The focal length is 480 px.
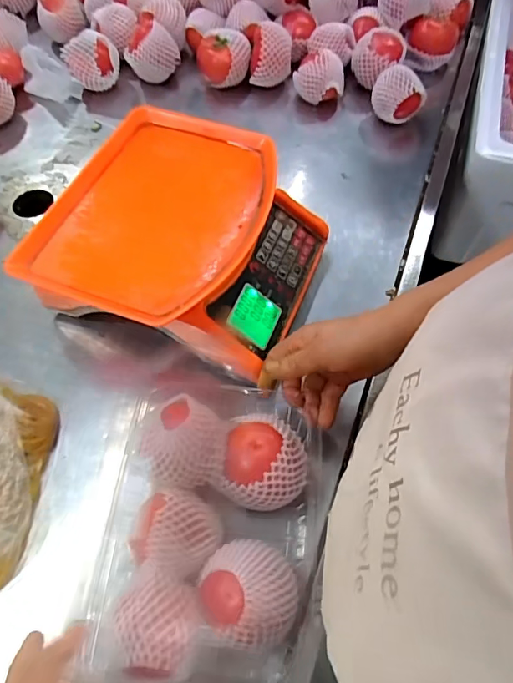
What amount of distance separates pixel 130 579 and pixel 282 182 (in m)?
0.559

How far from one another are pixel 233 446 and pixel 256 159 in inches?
13.44

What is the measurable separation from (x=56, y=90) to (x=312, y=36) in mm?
437

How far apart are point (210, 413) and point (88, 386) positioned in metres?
0.173

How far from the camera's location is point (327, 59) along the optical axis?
0.761 metres

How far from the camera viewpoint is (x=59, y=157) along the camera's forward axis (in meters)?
0.750

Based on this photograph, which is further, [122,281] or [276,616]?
[122,281]

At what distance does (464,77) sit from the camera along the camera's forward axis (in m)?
0.798

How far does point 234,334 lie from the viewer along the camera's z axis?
1.656 ft

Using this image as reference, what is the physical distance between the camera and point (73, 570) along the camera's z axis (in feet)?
1.541

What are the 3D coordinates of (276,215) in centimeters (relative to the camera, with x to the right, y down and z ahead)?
(2.4, -15.3, 58.1)

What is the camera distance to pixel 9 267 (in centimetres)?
47.9

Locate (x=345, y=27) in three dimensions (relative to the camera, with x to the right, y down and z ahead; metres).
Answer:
(0.144, -0.509, 0.779)

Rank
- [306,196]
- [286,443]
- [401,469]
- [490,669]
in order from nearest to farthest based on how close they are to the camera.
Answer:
1. [490,669]
2. [401,469]
3. [286,443]
4. [306,196]

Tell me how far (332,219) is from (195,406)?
0.351m

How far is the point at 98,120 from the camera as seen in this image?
0.785m

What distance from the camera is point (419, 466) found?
22.0 cm

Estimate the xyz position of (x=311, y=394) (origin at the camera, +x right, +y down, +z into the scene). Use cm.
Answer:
(5.5, 5.4, 48.8)

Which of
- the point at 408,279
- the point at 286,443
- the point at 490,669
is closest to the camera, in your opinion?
the point at 490,669

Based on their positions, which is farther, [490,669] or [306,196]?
[306,196]

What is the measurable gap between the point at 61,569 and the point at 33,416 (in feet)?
0.513

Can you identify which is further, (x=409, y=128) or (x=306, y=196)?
(x=409, y=128)

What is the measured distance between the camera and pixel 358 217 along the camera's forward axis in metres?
0.673
